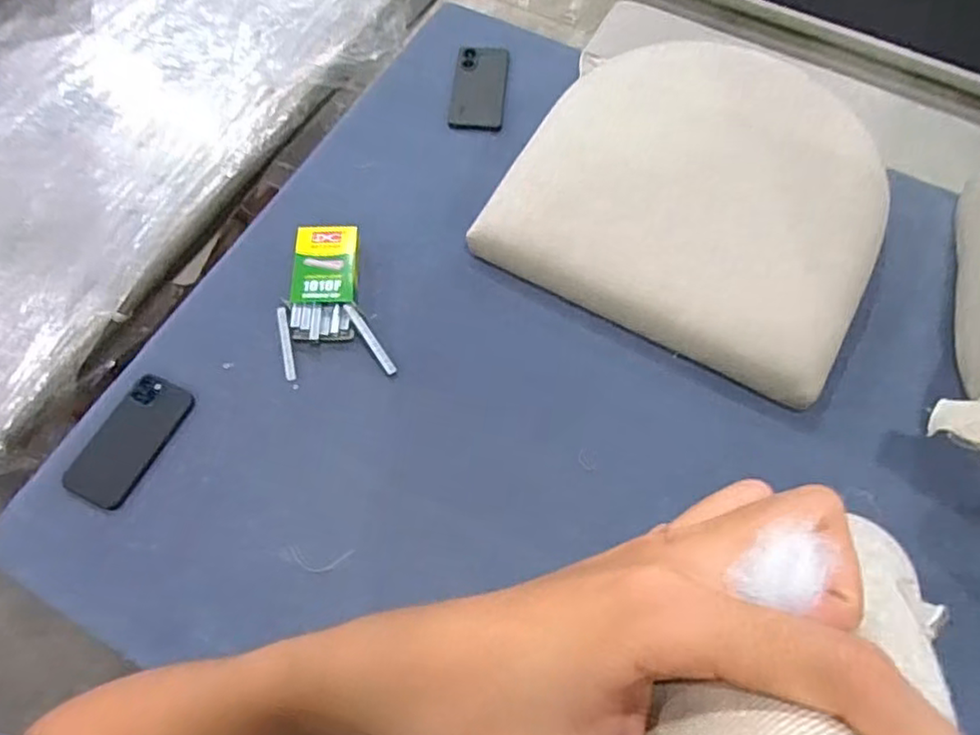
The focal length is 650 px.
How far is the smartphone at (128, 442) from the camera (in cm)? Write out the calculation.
Opposite edges: (171, 382), (84, 500)
Real size across the line of sight ≈ 16.2 cm
Size in the image = sqrt((171 - 84)^2 + (500 - 382)^2) = 147 px
Depth = focal length * real size / size in the image = 650 * 16.2 / 147 = 71.6 cm
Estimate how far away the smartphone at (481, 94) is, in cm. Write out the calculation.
Opposite edges: (483, 47), (473, 130)
Real size across the line of sight ≈ 12.3 cm
Size in the image = sqrt((483 - 473)^2 + (130 - 47)^2) = 84 px
Depth = focal length * real size / size in the image = 650 * 12.3 / 84 = 95.2 cm
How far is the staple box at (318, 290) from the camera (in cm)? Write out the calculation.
Opposite edges: (326, 226), (319, 341)
Real size across the line of sight ≈ 14.1 cm
Size in the image = sqrt((326 - 319)^2 + (341 - 226)^2) = 115 px
Depth = focal length * real size / size in the image = 650 * 14.1 / 115 = 79.7 cm
